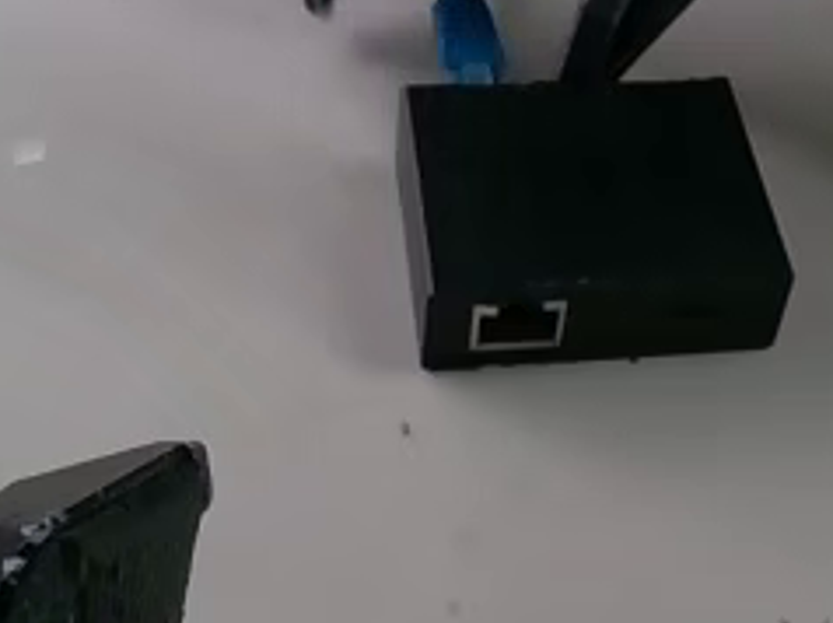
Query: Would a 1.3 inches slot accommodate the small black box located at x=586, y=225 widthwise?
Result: no
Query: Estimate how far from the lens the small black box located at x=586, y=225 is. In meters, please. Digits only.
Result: 0.202
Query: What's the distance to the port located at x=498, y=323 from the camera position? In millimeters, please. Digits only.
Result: 197
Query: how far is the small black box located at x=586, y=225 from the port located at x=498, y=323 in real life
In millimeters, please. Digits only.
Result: 20
